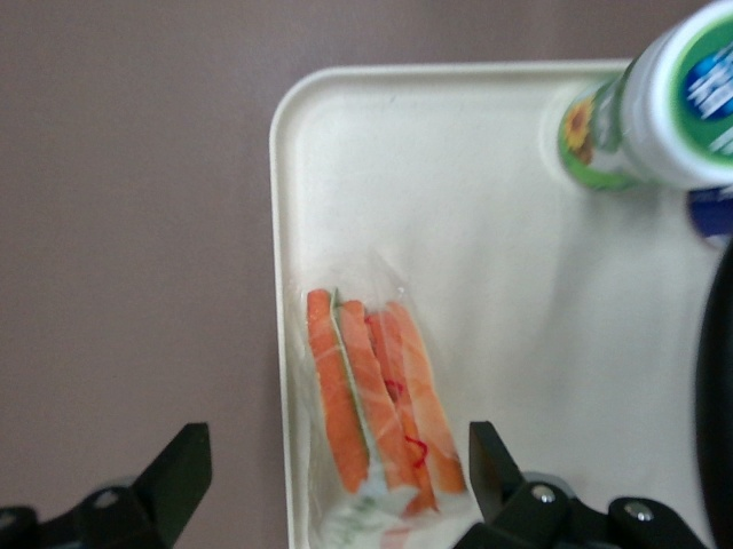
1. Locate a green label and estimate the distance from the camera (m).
[696, 130], 0.130 metres
